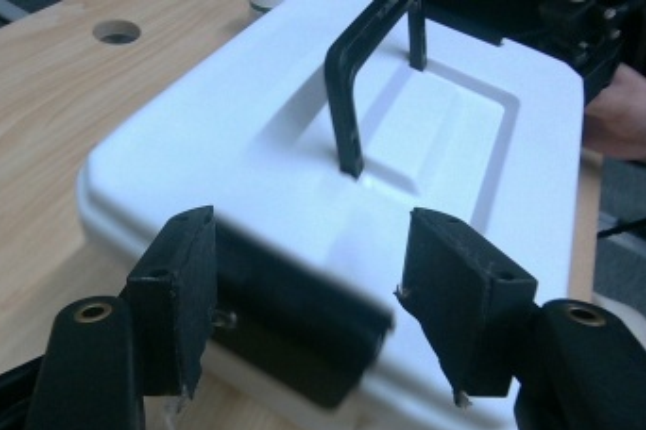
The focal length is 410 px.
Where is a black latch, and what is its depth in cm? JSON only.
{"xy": [289, 330], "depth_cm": 12.8}
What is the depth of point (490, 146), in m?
0.198
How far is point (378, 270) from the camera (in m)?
0.140
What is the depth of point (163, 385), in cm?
7.7
